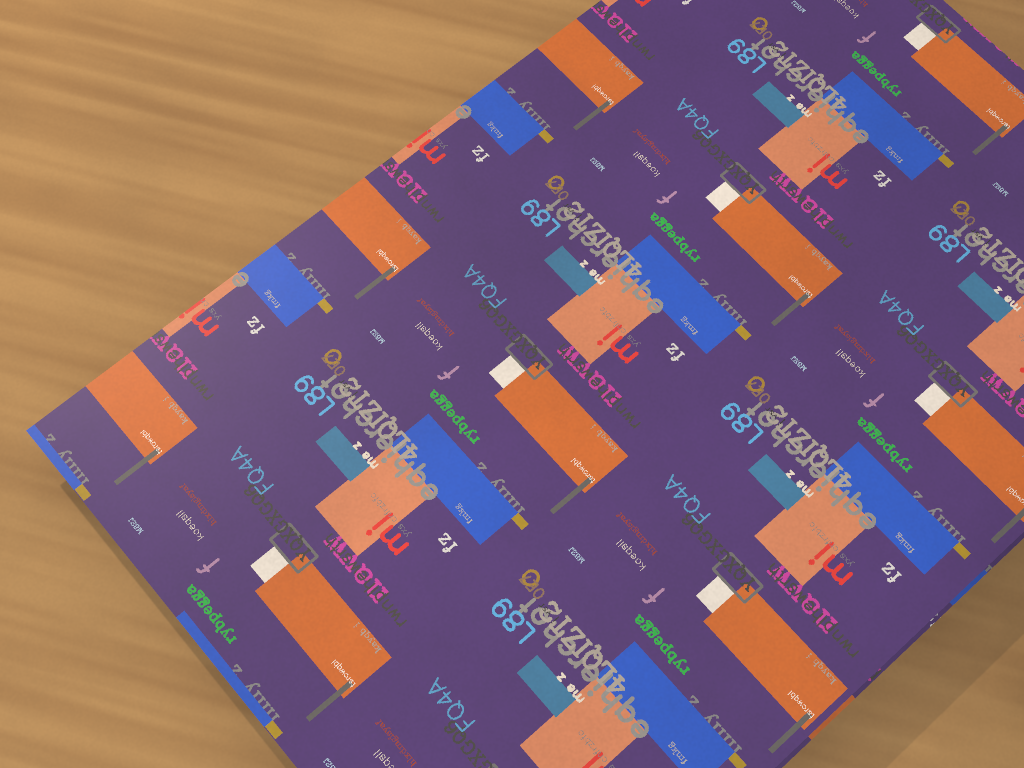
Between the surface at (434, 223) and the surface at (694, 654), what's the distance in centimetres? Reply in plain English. The surface at (434, 223) and the surface at (694, 654) sit about 11.8 centimetres from each other.
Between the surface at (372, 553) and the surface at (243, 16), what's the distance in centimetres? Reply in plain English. The surface at (372, 553) and the surface at (243, 16) sit about 15.4 centimetres from each other.
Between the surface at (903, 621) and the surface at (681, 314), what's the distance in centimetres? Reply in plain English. The surface at (903, 621) and the surface at (681, 314) sit about 8.5 centimetres from each other.
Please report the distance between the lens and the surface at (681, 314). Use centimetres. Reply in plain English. The surface at (681, 314) has a depth from the camera of 34.9 centimetres.
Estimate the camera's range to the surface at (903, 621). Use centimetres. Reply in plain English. The depth of the surface at (903, 621) is 32.4 centimetres.
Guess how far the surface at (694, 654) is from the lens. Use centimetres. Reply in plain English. Measured from the camera, the surface at (694, 654) is 32.1 centimetres away.
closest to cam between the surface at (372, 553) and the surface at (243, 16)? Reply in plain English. Looking at the surface at (372, 553) and the surface at (243, 16), the camera sits closer to the surface at (372, 553).
